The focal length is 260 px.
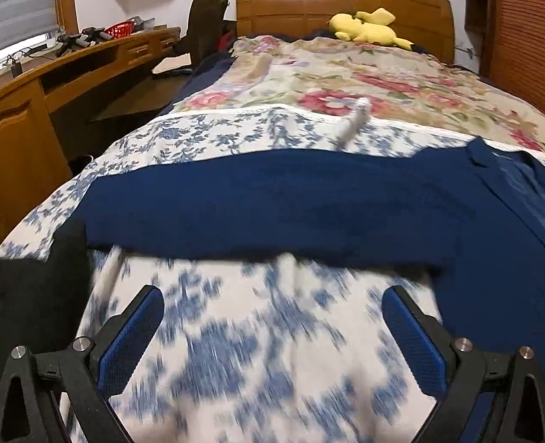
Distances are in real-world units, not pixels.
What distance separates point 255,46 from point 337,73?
596mm

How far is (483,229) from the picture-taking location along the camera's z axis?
7.71 inches

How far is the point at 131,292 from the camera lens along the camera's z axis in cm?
18.3

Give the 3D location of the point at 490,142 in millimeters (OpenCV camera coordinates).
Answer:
(438, -156, 376)

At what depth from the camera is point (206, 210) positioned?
0.771 ft

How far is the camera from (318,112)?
0.435m

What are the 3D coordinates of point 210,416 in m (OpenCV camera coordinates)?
(-0.035, 0.111, 0.116)

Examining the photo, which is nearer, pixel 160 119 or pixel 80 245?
pixel 80 245

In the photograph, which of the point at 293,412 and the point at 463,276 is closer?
the point at 293,412

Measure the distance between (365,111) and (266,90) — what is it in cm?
27.3

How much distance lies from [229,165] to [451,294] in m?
0.250

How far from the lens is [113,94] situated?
978 mm

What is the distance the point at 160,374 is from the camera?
13.5cm

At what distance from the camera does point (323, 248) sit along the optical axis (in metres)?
0.199

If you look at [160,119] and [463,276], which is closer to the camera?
[463,276]

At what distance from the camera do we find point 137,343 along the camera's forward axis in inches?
3.25

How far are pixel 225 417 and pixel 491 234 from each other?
0.268 metres

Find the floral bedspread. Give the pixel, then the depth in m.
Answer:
(236, 377), 0.136 m
